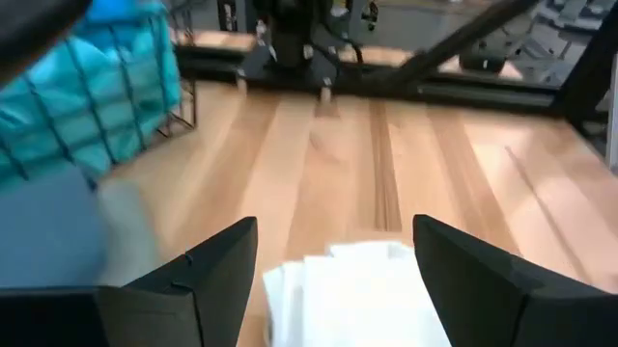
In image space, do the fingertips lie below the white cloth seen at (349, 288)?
No.
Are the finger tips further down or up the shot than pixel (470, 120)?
Down.
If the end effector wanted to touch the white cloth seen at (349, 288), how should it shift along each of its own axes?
Right: 1.4 centimeters, then down: 7.8 centimeters, then forward: 6.4 centimeters.
